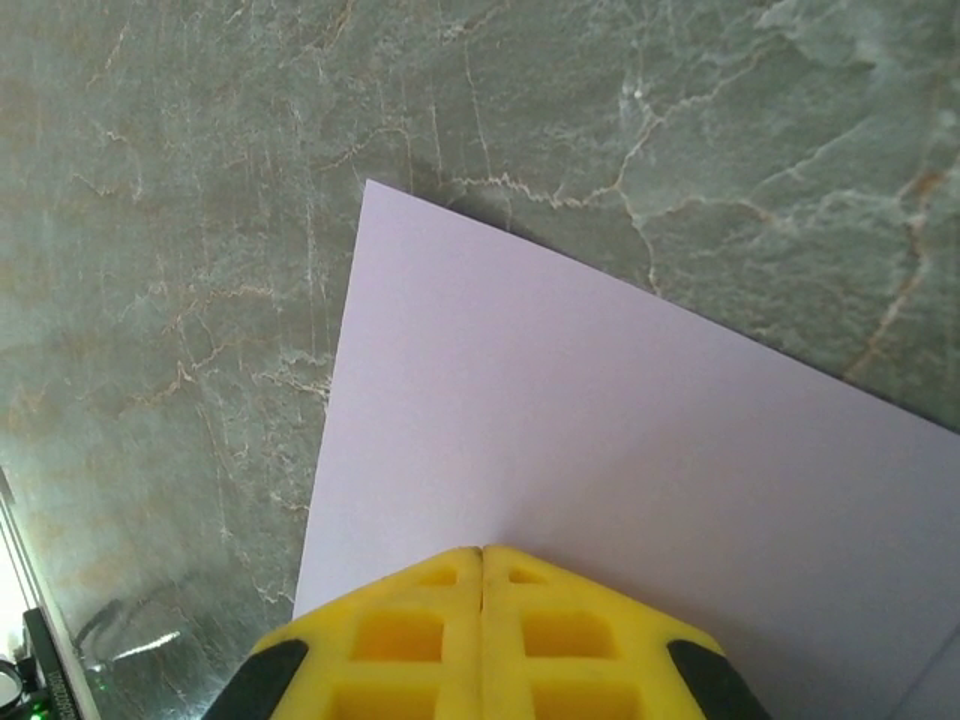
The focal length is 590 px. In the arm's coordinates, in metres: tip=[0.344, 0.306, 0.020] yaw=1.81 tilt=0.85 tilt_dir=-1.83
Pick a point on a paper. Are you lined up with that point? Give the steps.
Paper: at (525, 401)
Where the gripper would land if it went straight down: (500, 570)
Gap right in the picture ≈ 0.006 m
Gap up in the picture ≈ 0.028 m
Picture right, in the arm's axes = (cos(yaw), sin(yaw)) = (cos(1.81), sin(1.81)) = (-0.237, 0.972)
Picture up, in the arm's axes = (-sin(yaw), cos(yaw)) = (-0.972, -0.237)
Move = gap right × picture right + gap up × picture up = 0.006 × (-0.237, 0.972) + 0.028 × (-0.972, -0.237) = (-0.029, -0.001) m
Goal = tip + move = (0.344, 0.306) + (-0.029, -0.001) = (0.315, 0.305) m
Distance to move = √((-0.029)² + (-0.001)²) = 0.029 m
Lined up (within 0.02 m)? 0.029 ≥ 0.02, so no
